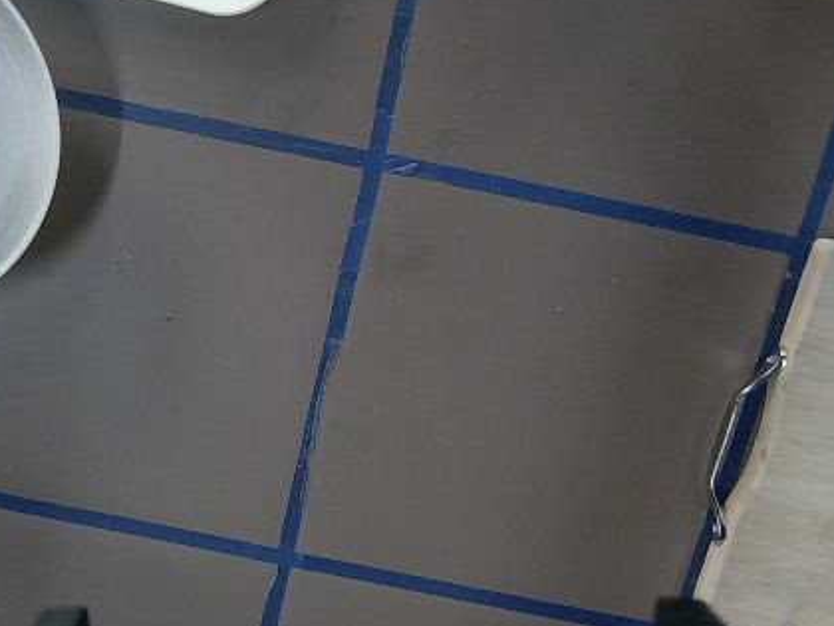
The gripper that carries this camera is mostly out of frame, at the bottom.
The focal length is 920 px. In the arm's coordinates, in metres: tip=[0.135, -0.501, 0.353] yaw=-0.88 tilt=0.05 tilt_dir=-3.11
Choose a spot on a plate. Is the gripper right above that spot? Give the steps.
Plate: at (8, 116)
Going straight down, the gripper lands at: (339, 300)
Error right in the image ≈ -0.171 m
Error up in the image ≈ 0.104 m
Image right, in the arm's axes = (cos(yaw), sin(yaw)) = (cos(-0.88), sin(-0.88)) = (0.637, -0.771)
Image up, in the arm's axes = (-sin(yaw), cos(yaw)) = (0.771, 0.637)
Move = error right × image right + error up × image up = -0.171 × (0.637, -0.771) + 0.104 × (0.771, 0.637) = (-0.029, 0.198) m
Target = tip + move = (0.135, -0.501) + (-0.029, 0.198) = (0.106, -0.303) m
Length of the move = √((-0.029)² + 0.198²) = 0.200 m
Lined up (within 0.02 m)? 0.200 ≥ 0.02, so no
